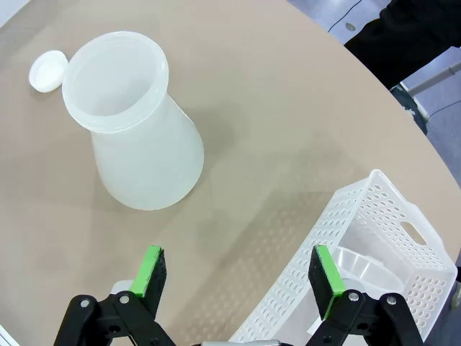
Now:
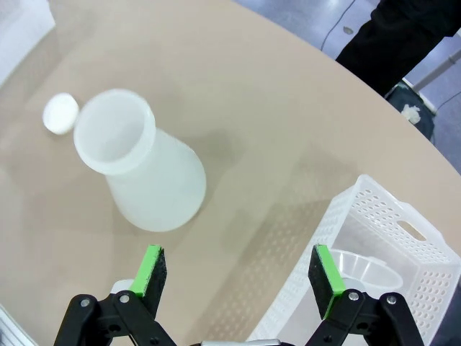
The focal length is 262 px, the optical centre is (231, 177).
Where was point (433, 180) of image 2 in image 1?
[432, 184]
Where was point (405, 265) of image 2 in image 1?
[399, 268]
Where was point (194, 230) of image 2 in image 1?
[185, 211]
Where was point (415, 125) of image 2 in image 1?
hidden
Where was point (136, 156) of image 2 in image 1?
[139, 112]
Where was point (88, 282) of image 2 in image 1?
[63, 262]
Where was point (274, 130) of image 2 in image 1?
[281, 112]
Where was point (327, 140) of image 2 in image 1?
[334, 129]
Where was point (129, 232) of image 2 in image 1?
[112, 208]
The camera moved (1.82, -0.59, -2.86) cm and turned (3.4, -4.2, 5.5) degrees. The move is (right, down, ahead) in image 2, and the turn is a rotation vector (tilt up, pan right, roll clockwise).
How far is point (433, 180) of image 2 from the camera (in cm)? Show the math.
Match in image 1: (432, 184)
Lens distortion: too large to triangulate
Depth by eye: about 32.7 cm
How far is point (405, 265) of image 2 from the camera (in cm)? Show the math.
Match in image 1: (399, 268)
Lens distortion: too large to triangulate
Depth by eye: about 29.5 cm
